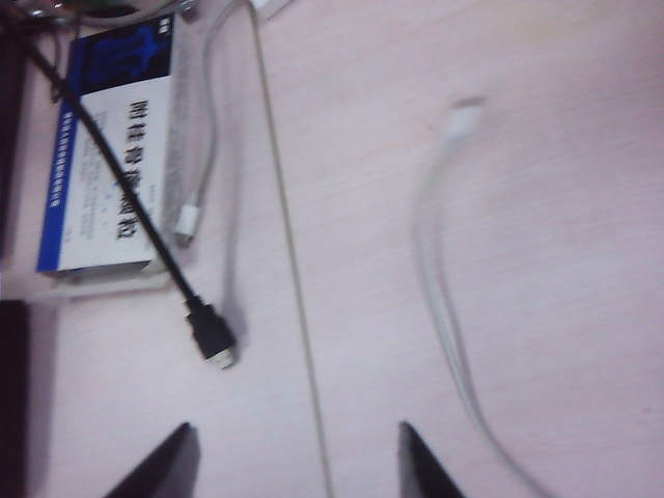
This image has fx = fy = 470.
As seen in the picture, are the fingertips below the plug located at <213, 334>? Yes.
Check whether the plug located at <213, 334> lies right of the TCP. No.
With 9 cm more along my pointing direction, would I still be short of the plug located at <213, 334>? Yes.
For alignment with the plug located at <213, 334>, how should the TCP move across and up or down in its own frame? 6.8 cm to the left; 10.1 cm down.
